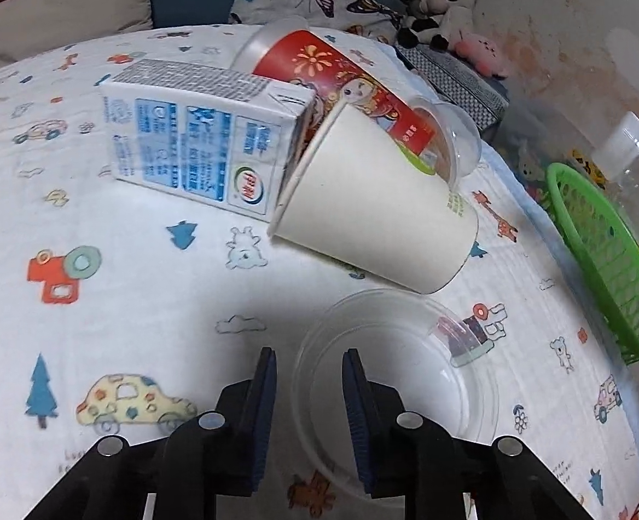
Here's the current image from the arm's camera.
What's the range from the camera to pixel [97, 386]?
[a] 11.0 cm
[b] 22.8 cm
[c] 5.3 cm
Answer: [a]
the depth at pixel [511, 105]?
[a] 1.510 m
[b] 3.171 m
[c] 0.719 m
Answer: [c]
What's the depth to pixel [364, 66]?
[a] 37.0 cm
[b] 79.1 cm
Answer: [a]
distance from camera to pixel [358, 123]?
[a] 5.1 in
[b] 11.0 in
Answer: [a]
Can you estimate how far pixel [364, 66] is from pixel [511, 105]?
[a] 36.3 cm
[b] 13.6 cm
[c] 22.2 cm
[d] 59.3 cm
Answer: [d]
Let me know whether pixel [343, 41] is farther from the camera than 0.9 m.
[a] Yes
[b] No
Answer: [b]
